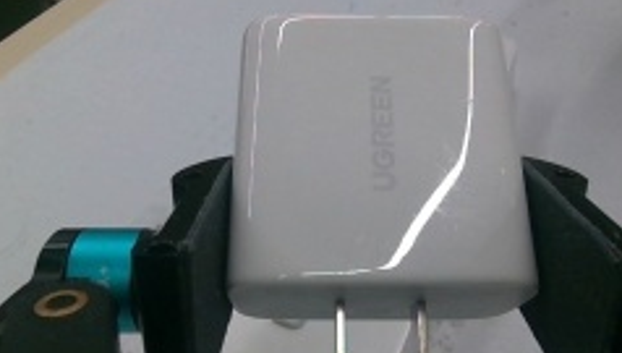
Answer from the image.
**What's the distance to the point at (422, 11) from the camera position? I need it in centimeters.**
39.0

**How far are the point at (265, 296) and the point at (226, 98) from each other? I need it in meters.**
0.289

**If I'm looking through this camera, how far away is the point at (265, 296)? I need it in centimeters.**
7.8

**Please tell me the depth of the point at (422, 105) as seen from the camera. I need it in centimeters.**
8.8

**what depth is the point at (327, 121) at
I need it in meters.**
0.087

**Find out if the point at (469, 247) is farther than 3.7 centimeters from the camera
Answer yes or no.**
yes

